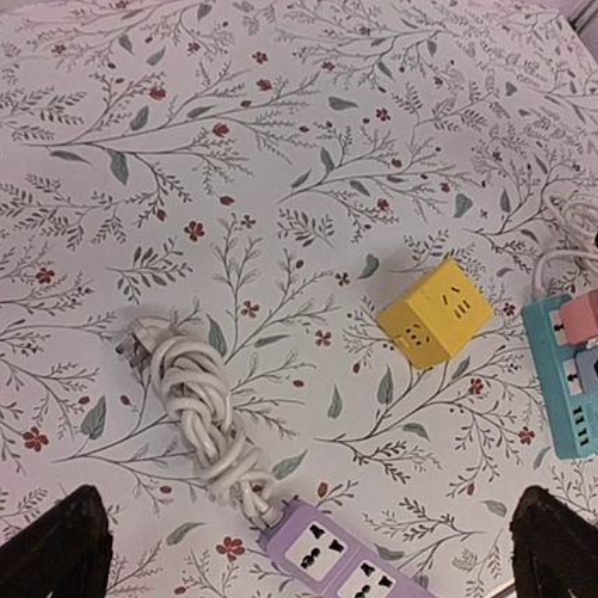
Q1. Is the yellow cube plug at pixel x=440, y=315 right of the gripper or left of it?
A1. Right

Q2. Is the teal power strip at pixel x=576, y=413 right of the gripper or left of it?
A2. Right

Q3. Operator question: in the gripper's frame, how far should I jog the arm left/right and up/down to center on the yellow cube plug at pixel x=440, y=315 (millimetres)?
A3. 96 millimetres to the right and 85 millimetres down

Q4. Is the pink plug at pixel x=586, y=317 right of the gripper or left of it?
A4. Right

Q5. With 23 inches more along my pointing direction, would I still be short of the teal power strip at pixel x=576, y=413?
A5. No

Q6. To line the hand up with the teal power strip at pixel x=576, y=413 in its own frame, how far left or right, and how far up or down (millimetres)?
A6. 251 millimetres to the right and 195 millimetres down

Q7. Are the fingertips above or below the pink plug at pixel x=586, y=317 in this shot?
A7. Below

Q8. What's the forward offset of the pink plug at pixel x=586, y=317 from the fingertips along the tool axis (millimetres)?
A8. 273 millimetres

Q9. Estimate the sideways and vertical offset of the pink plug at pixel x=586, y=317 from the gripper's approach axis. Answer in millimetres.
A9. 251 millimetres to the right and 109 millimetres down

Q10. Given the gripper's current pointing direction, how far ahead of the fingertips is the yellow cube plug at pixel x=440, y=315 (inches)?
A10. 9.5 inches

